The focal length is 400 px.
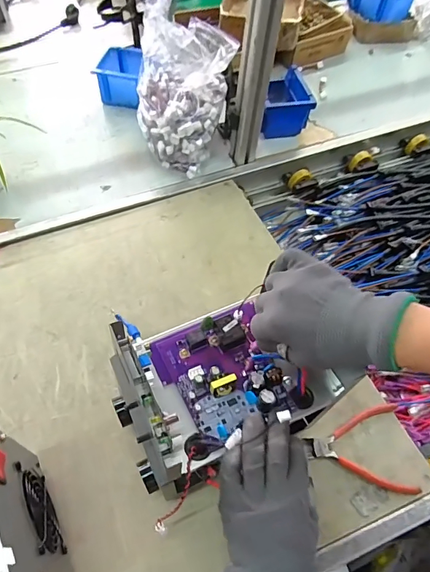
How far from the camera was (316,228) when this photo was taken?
2.618 ft

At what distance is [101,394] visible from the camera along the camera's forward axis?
0.53 meters

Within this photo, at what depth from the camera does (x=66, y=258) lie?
0.66m

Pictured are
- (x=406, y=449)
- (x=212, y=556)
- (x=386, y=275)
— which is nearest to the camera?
(x=212, y=556)

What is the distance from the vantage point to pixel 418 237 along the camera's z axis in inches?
30.56

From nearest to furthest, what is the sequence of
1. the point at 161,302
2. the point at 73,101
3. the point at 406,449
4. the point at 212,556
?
1. the point at 212,556
2. the point at 406,449
3. the point at 161,302
4. the point at 73,101

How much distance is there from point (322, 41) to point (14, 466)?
3.501ft

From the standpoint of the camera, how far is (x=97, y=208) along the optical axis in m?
0.73

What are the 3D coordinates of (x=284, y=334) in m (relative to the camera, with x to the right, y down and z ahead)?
(0.060, 0.045, 0.354)

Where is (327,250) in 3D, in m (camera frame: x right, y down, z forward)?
(0.201, -0.060, 0.762)

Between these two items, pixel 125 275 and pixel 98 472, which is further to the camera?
pixel 125 275

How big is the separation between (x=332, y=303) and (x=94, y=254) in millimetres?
452

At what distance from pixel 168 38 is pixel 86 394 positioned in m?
0.59

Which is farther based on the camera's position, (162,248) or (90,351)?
(162,248)

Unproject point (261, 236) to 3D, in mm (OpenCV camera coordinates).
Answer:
(78, -81, 718)

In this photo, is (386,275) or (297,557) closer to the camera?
(297,557)

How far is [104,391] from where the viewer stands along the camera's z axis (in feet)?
1.74

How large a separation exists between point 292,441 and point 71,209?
0.56 m

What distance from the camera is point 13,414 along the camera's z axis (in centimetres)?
50.4

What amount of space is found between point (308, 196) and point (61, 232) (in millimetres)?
490

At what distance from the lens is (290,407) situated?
0.40 metres

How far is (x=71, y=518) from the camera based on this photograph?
438 mm

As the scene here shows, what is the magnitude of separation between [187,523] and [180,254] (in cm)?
41.0
